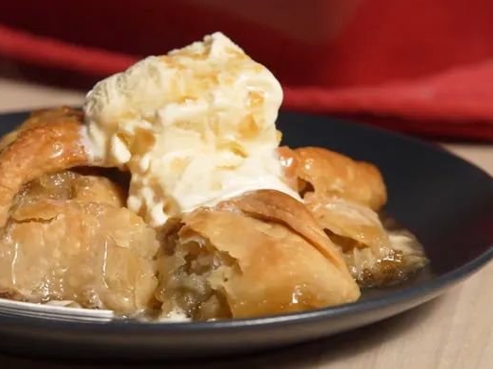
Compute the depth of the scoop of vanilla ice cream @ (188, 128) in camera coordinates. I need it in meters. I'd say 0.47 m.
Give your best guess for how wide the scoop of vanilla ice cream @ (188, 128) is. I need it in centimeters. Something like 6 cm.
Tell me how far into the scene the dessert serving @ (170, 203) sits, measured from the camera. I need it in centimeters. Around 46 cm.
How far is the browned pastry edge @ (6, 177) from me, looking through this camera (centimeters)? The depth is 47 cm.
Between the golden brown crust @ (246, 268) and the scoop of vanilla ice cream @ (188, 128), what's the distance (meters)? roughly 0.05 m
